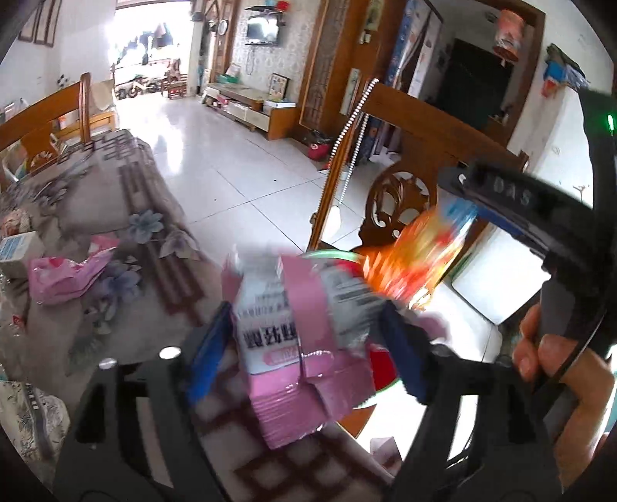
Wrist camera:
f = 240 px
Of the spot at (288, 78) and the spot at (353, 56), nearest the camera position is the spot at (353, 56).
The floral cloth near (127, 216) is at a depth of 0.26 m.
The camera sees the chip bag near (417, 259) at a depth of 0.18 m.
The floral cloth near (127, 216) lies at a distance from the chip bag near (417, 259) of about 0.35 m.
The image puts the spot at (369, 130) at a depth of 2.02 m.
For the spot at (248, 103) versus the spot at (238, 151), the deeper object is the spot at (248, 103).
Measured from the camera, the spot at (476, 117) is 2.42 m away.
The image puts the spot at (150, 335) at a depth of 0.17 m.
